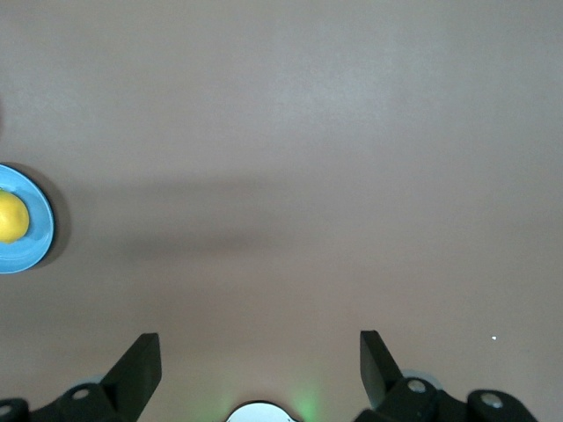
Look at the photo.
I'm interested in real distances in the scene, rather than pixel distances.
### The spot at pixel 442,65 from the spot at pixel 105,18, distance?
Straight line: 54.5 centimeters.

### Is the spot at pixel 157,338 less than 9.2 centimeters away from where the picture was taken? Reply YES or NO.
NO

### Need depth of the spot at pixel 528,98 from the camera.
Around 56.3 centimeters.

### Tell me if the spot at pixel 410,61 is beyond 20 centimeters from the camera. Reply YES or NO.
YES

### What depth does the camera see the spot at pixel 105,18 at?
Depth: 53.0 centimeters.

### How far apart, point to point, are the spot at pixel 3,175 and the spot at pixel 528,98?
approx 89.1 centimeters

### Camera distance of the spot at pixel 442,65?
Somewhere near 55.0 centimeters.

### Can you tell how far the spot at pixel 251,65 is from the camera?
54.8 centimeters or so.

